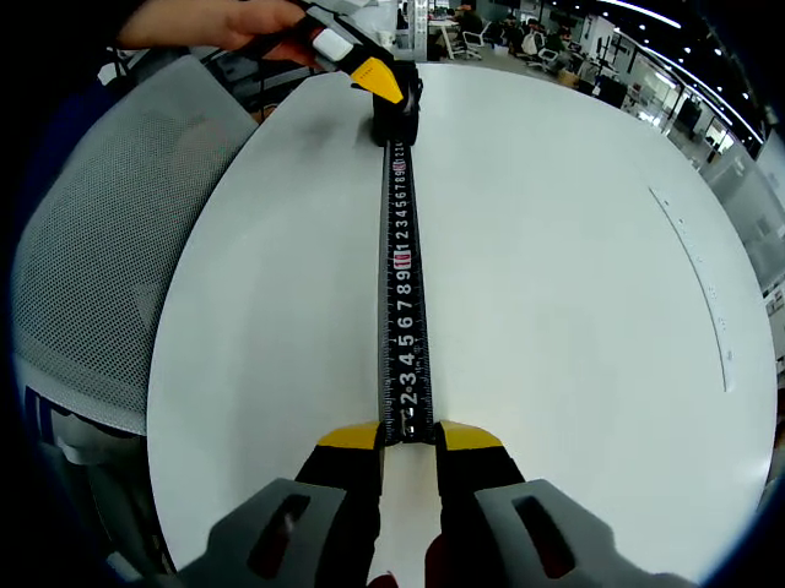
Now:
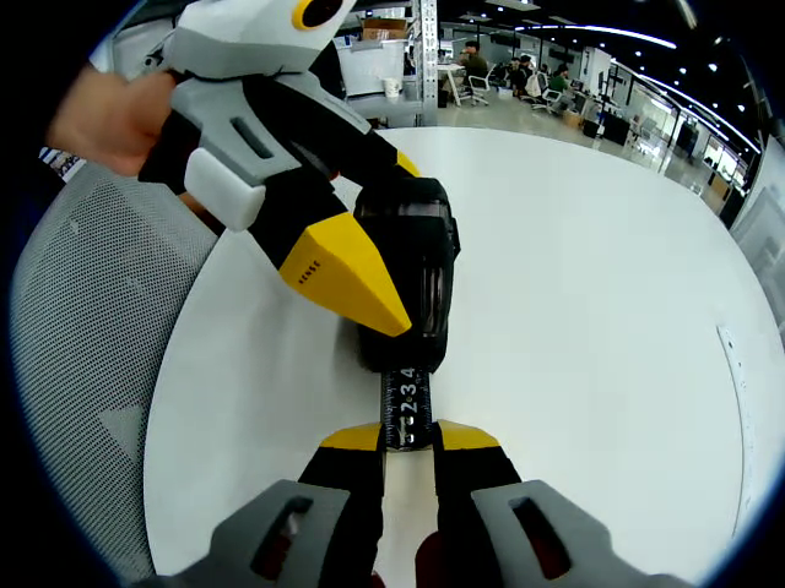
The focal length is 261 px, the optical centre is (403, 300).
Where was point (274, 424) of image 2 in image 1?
[317, 176]
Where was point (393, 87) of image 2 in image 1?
[387, 38]
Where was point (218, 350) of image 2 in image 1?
[276, 160]
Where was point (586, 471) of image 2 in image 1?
[518, 198]
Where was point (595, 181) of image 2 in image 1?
[544, 98]
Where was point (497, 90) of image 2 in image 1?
[492, 46]
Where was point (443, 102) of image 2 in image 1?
[436, 55]
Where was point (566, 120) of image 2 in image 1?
[561, 79]
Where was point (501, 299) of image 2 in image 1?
[454, 128]
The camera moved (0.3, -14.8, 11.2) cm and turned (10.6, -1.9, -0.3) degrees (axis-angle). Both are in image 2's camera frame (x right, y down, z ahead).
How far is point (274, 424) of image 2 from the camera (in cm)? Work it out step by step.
In image 1: (317, 176)
Lens distortion: too large to triangulate
Depth by eye ≈ 12.6 cm
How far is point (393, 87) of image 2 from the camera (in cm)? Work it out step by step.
In image 1: (387, 38)
Lens distortion: too large to triangulate
Depth by eye ≈ 80.3 cm
